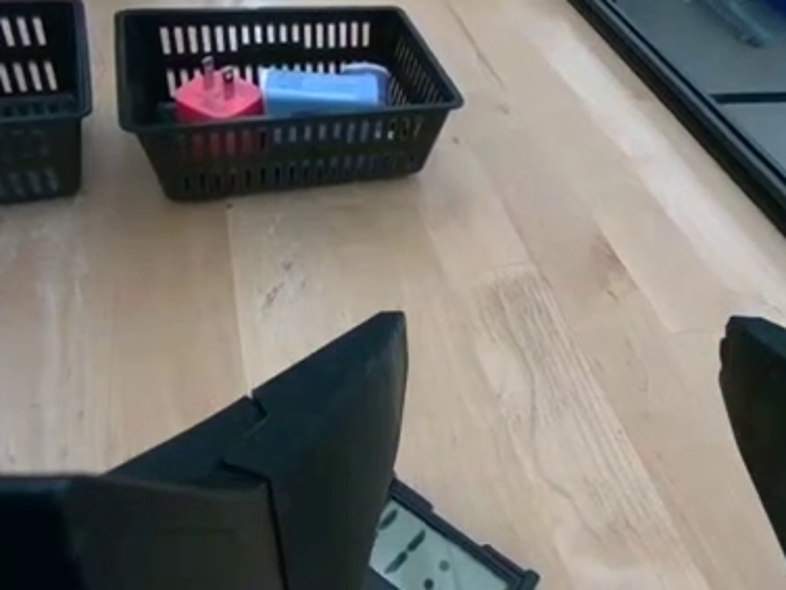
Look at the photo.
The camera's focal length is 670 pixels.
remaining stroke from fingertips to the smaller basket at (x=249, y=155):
0.204 metres.
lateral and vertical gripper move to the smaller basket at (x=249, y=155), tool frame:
Left by 0.125 metres, down by 0.024 metres.
